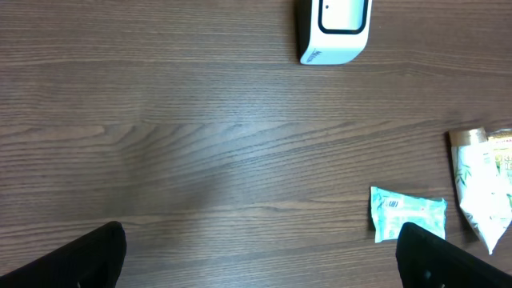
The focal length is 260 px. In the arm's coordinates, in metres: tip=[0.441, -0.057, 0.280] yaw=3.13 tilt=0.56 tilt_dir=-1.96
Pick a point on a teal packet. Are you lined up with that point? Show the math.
Teal packet: pixel (397, 208)
Going straight down, the gripper lands at: (211, 179)
Error right in the picture: about 0.290 m
Error up in the picture: about -0.046 m
Picture right, in the arm's axes = (cos(yaw), sin(yaw)) = (cos(3.13), sin(3.13)) = (-1.000, 0.012)
Picture up, in the arm's axes = (-sin(yaw), cos(yaw)) = (-0.012, -1.000)
Move = error right * picture right + error up * picture up = 0.290 * (-1.000, 0.012) + (-0.046) * (-0.012, -1.000) = (-0.289, 0.049) m
Target = tip + move = (0.441, -0.057) + (-0.289, 0.049) = (0.152, -0.008) m
Distance to move = sqrt((-0.289)^2 + 0.049^2) = 0.293 m
Lined up (within 0.02 m)? 0.293 >= 0.02, so no
